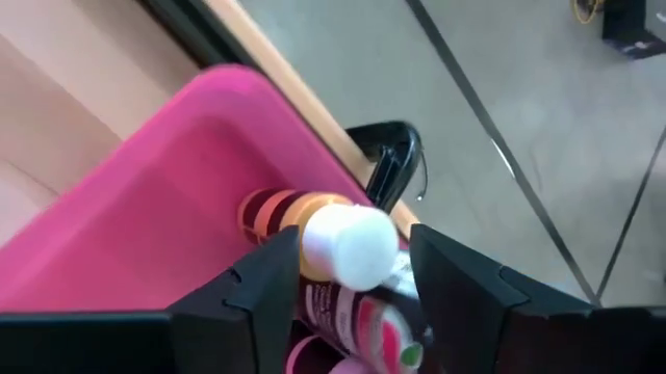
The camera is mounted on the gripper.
Operator: Would a 3 inches advance along the gripper axis move the fingertips beyond the level of the tray at (156, 208)?
[A] No
[B] Yes
Robot: [B]
Operator: The tray at (156, 208) is fixed in place; which horizontal direction should the pink-labelled bottle at (354, 317) be shifted to reach it?
[A] left
[B] right
Robot: [A]
Operator: Does the tray at (156, 208) need to move down or up in the image so that it reaches the pink-labelled bottle at (354, 317)?
[A] up
[B] down
Robot: [B]
